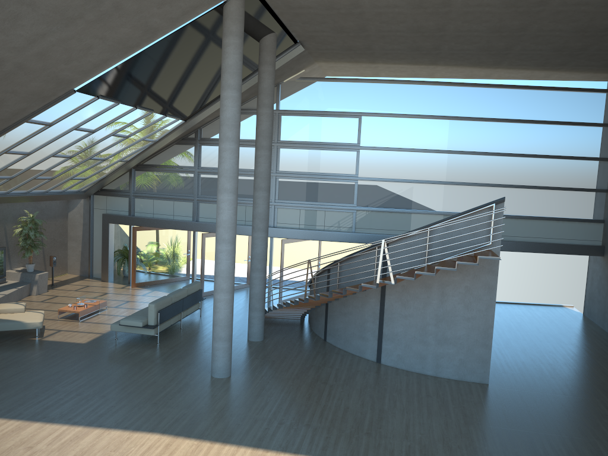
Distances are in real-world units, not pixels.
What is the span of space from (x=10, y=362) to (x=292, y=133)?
9.33 meters

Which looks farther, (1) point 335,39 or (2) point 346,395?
(1) point 335,39

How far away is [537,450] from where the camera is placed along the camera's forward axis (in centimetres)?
775

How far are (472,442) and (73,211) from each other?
602 inches

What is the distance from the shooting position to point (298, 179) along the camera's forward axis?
1569 centimetres

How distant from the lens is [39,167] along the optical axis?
43.1 ft

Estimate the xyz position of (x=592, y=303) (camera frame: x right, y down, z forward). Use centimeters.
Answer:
(864, 227, 1577)

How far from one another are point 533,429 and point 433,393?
1.80 m

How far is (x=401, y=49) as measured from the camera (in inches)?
519

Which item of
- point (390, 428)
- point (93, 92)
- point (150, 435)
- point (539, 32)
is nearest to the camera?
point (150, 435)

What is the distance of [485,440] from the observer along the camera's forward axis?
26.1 feet

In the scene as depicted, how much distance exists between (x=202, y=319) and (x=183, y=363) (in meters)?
3.18

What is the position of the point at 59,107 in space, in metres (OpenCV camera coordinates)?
(-4.79, -2.36, 10.33)

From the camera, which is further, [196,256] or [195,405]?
[196,256]

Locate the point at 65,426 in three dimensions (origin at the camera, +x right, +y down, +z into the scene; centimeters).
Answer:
(-353, 292, 777)

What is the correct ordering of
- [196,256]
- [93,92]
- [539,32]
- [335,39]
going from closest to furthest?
[93,92]
[539,32]
[335,39]
[196,256]

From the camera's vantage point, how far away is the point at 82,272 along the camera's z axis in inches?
723

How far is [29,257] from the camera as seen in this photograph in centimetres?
1668

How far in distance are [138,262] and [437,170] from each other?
9813 millimetres

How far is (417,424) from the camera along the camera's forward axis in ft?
27.5

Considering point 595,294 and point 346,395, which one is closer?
point 346,395

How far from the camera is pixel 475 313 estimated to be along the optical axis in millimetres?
10170

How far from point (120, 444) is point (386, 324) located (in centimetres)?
568
